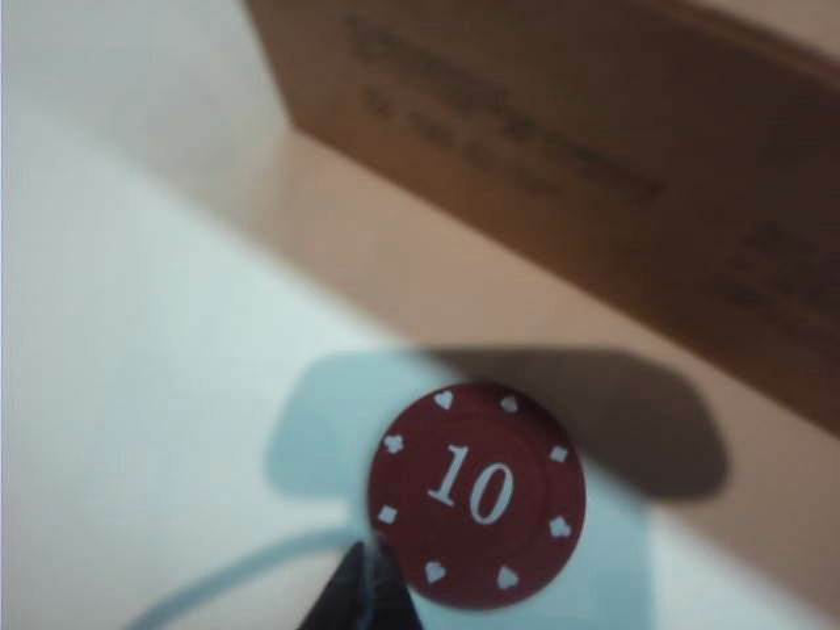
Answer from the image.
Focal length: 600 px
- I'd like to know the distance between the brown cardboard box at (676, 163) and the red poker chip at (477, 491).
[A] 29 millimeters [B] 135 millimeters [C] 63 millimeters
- C
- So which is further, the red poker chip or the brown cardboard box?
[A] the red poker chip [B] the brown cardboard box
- A
